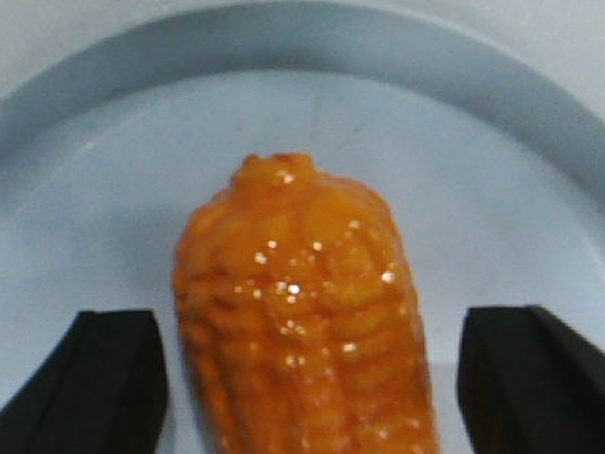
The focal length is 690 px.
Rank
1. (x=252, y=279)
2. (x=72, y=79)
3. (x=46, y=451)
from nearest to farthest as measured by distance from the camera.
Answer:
(x=46, y=451)
(x=252, y=279)
(x=72, y=79)

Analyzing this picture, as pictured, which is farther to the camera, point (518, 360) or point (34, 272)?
point (34, 272)

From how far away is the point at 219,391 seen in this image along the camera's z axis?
122 mm

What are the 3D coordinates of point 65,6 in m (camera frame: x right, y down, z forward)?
(-0.049, -0.045, 0.140)

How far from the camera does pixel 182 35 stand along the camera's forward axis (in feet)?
0.46

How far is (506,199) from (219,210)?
0.06 meters

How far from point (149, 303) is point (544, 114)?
93 mm

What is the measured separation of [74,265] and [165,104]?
0.128ft

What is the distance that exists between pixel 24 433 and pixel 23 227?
68 mm

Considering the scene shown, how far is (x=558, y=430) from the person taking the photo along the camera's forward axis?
8.9 centimetres

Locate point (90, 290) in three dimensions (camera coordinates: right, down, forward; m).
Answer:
(-0.045, 0.013, 0.147)

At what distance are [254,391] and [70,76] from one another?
7.5cm

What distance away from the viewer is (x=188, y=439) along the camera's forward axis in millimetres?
152

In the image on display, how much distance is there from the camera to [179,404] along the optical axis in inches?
5.94

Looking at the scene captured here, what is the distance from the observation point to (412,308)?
126 millimetres

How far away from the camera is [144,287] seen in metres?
0.15

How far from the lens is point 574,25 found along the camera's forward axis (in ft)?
0.48

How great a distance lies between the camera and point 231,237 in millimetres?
118

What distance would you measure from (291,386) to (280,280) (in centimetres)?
1.7

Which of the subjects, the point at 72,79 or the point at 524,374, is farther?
the point at 72,79

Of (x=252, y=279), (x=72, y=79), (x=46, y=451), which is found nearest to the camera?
(x=46, y=451)

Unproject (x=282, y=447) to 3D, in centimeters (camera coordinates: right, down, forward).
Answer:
(-0.3, 3.7, 11.8)

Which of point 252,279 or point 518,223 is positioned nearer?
point 252,279
